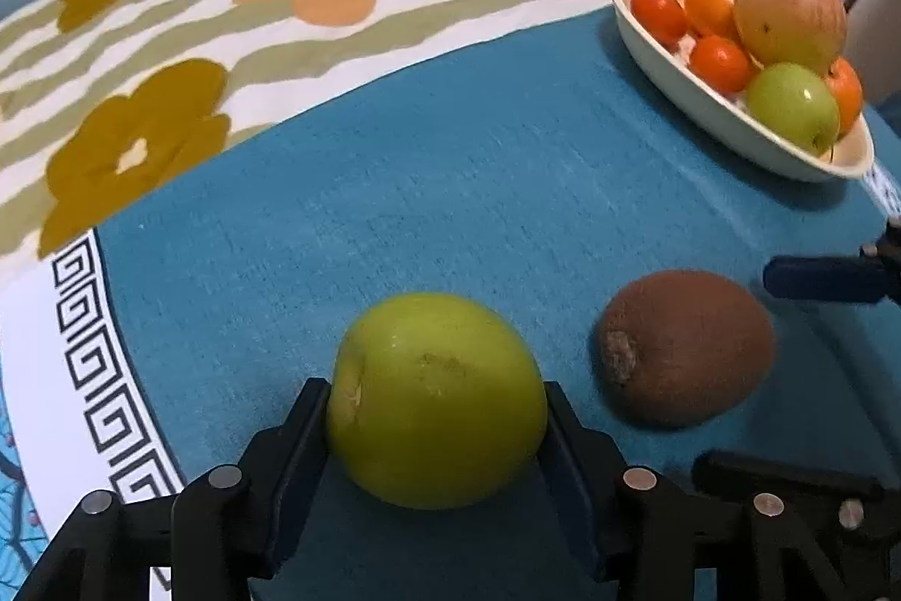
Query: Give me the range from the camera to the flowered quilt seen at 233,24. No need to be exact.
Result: about 51 cm
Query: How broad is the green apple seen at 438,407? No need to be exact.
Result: about 5 cm
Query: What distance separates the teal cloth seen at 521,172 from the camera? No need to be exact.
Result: about 18 cm
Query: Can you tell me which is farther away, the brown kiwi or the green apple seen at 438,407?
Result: the brown kiwi
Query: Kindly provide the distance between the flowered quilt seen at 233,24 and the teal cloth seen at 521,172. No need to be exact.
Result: about 53 cm
